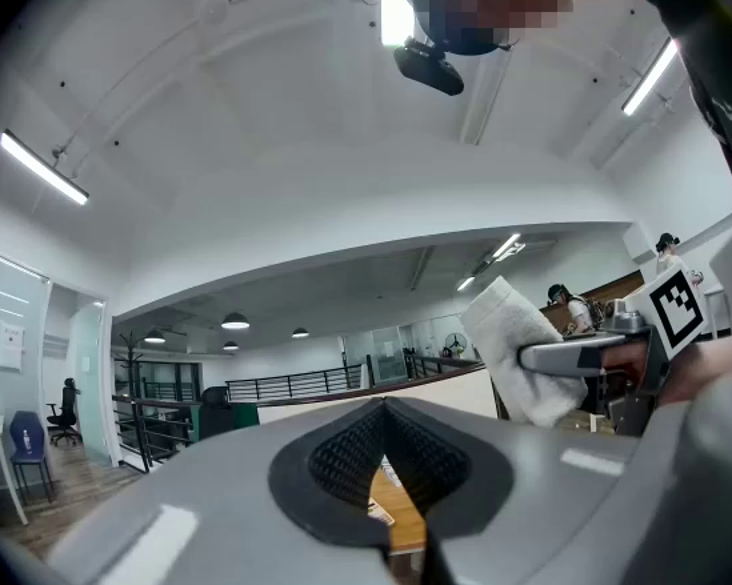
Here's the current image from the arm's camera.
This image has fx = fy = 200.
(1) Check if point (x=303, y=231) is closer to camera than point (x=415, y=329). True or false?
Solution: true
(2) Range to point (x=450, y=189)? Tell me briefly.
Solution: About 5.7 feet.
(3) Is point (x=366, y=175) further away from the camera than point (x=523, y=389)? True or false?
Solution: true
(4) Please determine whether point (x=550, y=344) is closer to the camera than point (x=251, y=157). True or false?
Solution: true
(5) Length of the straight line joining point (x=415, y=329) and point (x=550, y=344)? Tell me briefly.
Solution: 18.1 feet or so.
